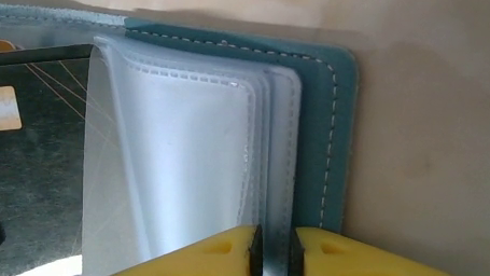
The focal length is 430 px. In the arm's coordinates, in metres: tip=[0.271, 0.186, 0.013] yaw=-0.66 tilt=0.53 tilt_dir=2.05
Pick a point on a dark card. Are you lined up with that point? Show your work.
Dark card: pixel (28, 190)
Where the gripper would land: (278, 246)
Gap right in the picture ≈ -0.064 m
Gap up in the picture ≈ 0.005 m
Picture right, in the arm's axes = (cos(yaw), sin(yaw)) = (cos(-0.66), sin(-0.66)) = (0.790, -0.613)
Picture up, in the arm's axes = (-sin(yaw), cos(yaw)) = (0.613, 0.790)
Move = gap right × picture right + gap up × picture up = -0.064 × (0.790, -0.613) + 0.005 × (0.613, 0.790) = (-0.047, 0.043) m
Target = tip + move = (0.271, 0.186) + (-0.047, 0.043) = (0.224, 0.229) m
Length of the move = √((-0.047)² + 0.043²) = 0.064 m
Lined up (within 0.02 m)? 0.064 ≥ 0.02, so no
